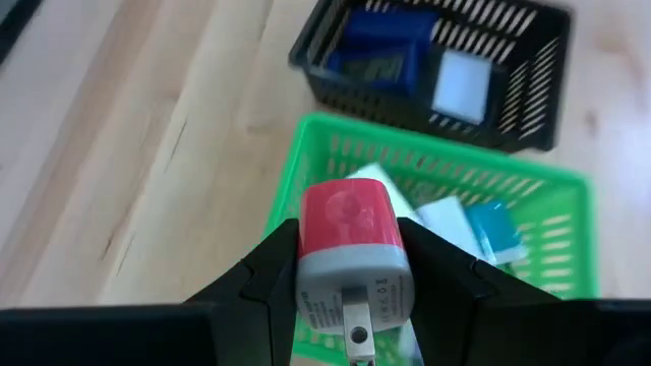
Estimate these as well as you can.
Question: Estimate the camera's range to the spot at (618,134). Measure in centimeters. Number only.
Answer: 24.1

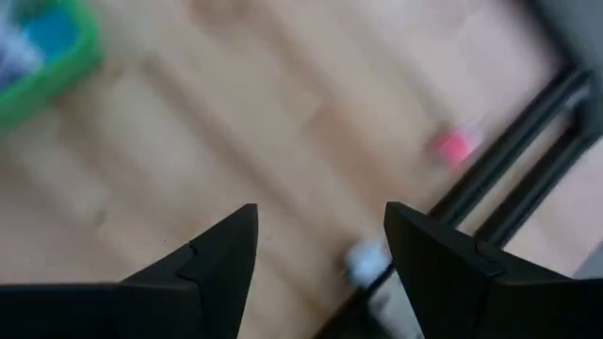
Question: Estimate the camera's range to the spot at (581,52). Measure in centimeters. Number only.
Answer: 32.7

